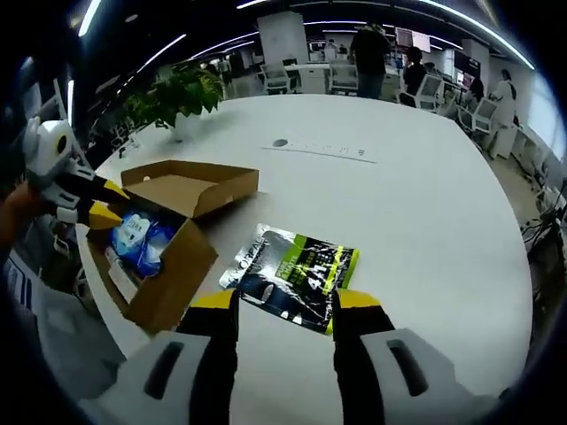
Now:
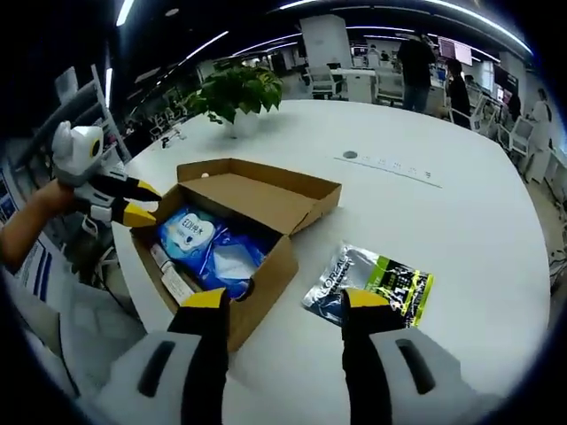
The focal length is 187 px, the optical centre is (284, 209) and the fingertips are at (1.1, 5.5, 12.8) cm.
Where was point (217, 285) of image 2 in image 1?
[146, 271]
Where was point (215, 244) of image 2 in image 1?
[149, 237]
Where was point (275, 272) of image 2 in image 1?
[187, 254]
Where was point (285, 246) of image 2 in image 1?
[191, 229]
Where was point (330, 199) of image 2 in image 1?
[242, 184]
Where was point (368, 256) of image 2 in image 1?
[285, 235]
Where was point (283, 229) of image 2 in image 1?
[188, 213]
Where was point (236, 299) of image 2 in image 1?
[149, 277]
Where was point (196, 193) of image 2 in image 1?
[135, 194]
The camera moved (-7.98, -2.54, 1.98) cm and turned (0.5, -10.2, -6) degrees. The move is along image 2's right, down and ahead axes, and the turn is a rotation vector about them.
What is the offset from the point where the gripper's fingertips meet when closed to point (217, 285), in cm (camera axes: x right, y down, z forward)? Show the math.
Match in image 1: (146, 271)
Lens distortion: too large to triangulate
Depth by eye ≈ 20.8 cm
Right of the camera ≈ -8.3 cm
Down from the camera ≈ 9.5 cm
From the fingertips = (right, down, depth) - fingertips = (-8.3, 9.5, 20.8) - (1.1, 5.5, 12.8) = (-9.4, 4.0, 8.0) cm
Between the fingers? no
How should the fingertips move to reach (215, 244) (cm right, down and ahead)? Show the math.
Match in image 1: (149, 237)
Lens distortion: too large to triangulate
Depth by eye ≈ 26.7 cm
Right of the camera ≈ -10.5 cm
Down from the camera ≈ 5.4 cm
From the fingertips = (right, down, depth) - fingertips = (-10.5, 5.4, 26.7) - (1.1, 5.5, 12.8) = (-11.6, -0.1, 13.9) cm
Between the fingers? no
